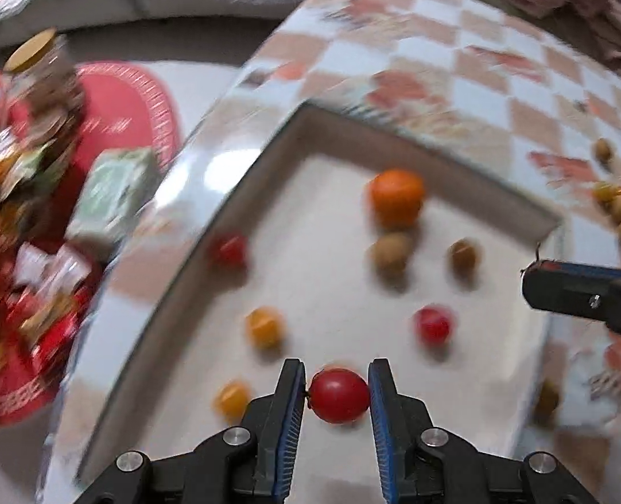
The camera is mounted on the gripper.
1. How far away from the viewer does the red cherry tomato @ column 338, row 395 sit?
The depth is 0.109 m.
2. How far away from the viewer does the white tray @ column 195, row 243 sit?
The depth is 0.190 m.
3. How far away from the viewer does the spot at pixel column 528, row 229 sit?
The depth is 0.230 m.
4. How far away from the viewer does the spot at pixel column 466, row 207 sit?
The depth is 0.245 m.
